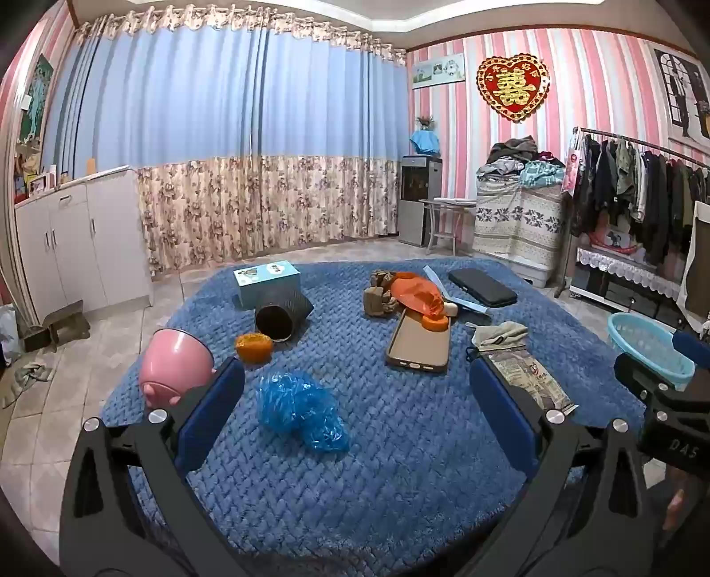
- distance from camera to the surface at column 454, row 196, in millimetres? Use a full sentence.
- The surface at column 454, row 196 has a depth from the camera of 2843 millimetres.
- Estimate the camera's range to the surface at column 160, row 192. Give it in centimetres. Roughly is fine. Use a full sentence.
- In camera coordinates, the surface at column 160, row 192 has a depth of 175 centimetres.
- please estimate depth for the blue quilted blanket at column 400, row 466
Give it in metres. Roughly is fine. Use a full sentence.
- Measured from the camera, the blue quilted blanket at column 400, row 466 is 0.19 metres away.
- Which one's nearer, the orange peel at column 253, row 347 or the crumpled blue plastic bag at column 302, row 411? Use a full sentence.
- Between the orange peel at column 253, row 347 and the crumpled blue plastic bag at column 302, row 411, the one that comes first in depth is the crumpled blue plastic bag.
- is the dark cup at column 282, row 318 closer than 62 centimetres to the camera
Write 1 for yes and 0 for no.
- 1
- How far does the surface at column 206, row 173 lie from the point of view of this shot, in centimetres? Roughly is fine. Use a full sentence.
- The camera sees the surface at column 206, row 173 at a depth of 194 centimetres.
